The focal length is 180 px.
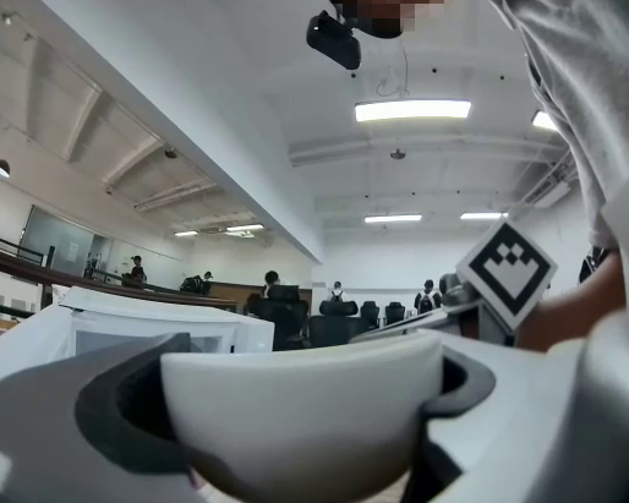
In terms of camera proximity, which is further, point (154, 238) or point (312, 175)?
point (154, 238)

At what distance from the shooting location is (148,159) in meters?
2.80

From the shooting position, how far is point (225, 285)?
4965 millimetres

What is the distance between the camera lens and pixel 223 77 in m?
1.29

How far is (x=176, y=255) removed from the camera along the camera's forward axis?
4885 mm

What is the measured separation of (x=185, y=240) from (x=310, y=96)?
5379mm

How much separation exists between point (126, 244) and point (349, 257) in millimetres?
6500

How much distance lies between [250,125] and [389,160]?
248.1 cm

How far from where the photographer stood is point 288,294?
1746 mm

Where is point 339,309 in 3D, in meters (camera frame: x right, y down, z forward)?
(0.230, 0.521, 1.642)

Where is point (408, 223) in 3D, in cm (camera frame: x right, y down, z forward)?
(264.3, -77.3, 494.2)

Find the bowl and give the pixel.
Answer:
(305, 420)

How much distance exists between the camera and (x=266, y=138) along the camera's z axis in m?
2.23

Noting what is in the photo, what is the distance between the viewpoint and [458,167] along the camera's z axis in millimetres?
2993

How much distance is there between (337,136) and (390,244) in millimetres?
3354

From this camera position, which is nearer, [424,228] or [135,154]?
[135,154]

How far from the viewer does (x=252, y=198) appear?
201.7 cm
